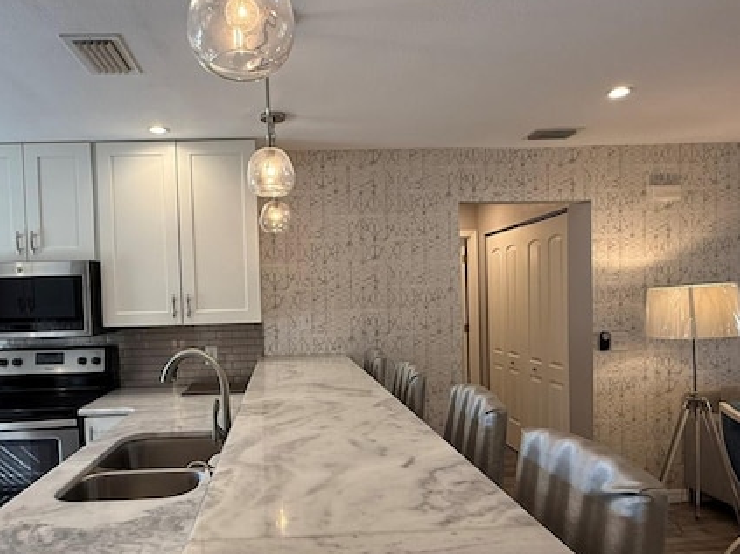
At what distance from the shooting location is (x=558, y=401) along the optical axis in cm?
382

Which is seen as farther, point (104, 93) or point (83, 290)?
point (83, 290)

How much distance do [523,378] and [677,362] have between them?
1037 mm

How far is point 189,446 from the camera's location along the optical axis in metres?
1.90

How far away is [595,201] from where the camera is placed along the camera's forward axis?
368 cm

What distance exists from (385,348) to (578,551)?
8.09 ft

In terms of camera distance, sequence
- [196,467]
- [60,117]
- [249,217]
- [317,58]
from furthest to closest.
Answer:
[249,217] → [60,117] → [317,58] → [196,467]

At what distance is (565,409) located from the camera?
373 cm

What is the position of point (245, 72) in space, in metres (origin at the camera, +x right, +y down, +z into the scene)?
(-0.24, -0.38, 1.03)

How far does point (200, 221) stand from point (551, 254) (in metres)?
2.40

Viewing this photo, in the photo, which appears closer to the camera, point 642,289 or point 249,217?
point 249,217

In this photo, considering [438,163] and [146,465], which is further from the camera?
[438,163]

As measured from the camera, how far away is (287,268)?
3.39m

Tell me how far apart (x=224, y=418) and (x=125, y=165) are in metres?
1.89

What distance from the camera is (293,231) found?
3.41 m

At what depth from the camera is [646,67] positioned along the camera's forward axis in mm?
2449

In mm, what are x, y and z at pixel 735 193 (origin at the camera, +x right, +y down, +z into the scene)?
(2270, -512, 3803)

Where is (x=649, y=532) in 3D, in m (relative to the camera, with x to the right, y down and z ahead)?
(0.43, 0.40, 0.89)

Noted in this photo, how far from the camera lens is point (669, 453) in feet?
11.1

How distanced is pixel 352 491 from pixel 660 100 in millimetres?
2688

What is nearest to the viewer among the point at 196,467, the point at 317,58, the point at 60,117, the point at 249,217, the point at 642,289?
the point at 196,467

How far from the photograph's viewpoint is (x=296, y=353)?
336 centimetres

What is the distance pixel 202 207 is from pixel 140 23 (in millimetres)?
1374
